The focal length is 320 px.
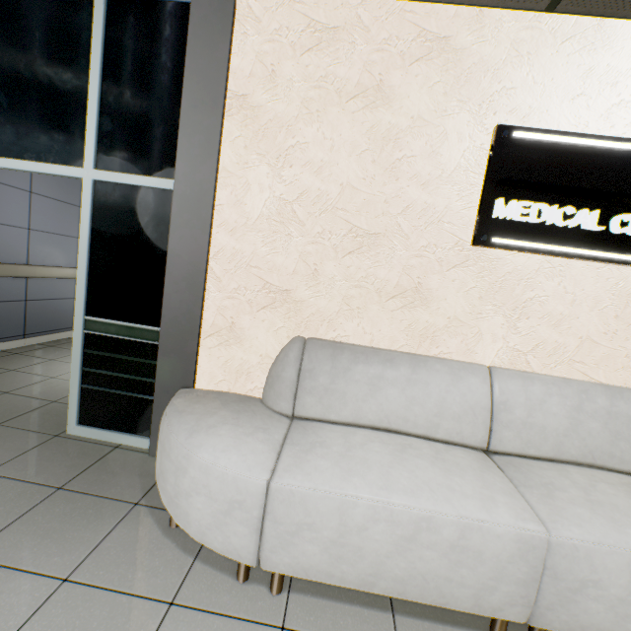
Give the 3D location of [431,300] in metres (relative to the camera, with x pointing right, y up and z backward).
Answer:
(0.79, 0.10, -2.15)

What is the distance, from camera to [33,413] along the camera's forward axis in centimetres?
275

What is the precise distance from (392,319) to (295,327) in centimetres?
68

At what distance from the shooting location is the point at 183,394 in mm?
2102

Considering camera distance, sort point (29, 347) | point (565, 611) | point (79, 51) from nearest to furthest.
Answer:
point (565, 611)
point (79, 51)
point (29, 347)

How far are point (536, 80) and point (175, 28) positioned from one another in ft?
7.92

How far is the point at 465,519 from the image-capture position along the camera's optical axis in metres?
1.35

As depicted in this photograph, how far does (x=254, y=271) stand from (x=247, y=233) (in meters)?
0.27

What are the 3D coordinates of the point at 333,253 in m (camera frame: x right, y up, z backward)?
(0.13, 0.42, -2.17)

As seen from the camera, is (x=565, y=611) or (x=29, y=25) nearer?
(x=565, y=611)

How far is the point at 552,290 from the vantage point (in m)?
2.08

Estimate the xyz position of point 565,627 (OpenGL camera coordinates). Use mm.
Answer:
(1072, -1339, -1354)

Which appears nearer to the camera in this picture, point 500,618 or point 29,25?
point 500,618

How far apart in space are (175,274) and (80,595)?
1.75 m

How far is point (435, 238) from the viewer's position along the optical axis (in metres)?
2.11

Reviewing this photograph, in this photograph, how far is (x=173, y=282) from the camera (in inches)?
88.8

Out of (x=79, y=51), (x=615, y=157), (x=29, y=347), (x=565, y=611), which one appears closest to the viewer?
(x=565, y=611)

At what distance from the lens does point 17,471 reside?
2037 mm

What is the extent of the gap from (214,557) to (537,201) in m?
2.78

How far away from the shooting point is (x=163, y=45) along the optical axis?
7.23 ft

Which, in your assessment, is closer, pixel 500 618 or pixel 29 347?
pixel 500 618

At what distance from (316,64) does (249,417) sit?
229 cm

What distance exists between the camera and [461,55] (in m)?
1.99
